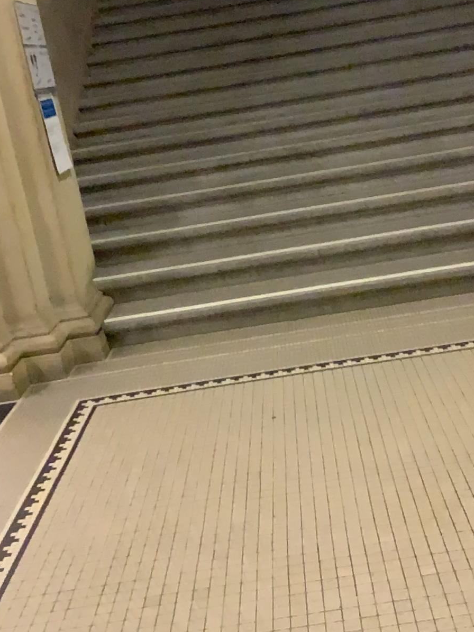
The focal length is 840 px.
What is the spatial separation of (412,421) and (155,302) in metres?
1.93

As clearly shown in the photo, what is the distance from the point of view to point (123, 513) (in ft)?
9.30

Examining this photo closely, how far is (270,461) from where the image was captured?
118 inches

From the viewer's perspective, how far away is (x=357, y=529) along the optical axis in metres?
2.50

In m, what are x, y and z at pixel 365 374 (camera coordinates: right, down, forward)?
(0.55, 0.25, 3.61)

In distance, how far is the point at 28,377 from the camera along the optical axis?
13.9 ft

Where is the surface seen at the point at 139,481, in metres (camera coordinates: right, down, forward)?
(-0.34, 0.57, 3.02)

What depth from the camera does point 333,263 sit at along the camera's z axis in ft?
15.5

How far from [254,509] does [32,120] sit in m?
2.44

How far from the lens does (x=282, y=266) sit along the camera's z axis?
187 inches

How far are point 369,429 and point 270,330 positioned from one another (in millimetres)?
1281

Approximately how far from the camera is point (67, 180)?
4.57 meters

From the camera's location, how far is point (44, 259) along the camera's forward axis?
4.36 metres

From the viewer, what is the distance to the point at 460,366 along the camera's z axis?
353 centimetres

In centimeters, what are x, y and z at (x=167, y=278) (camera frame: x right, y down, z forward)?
(-39, -21, 476)
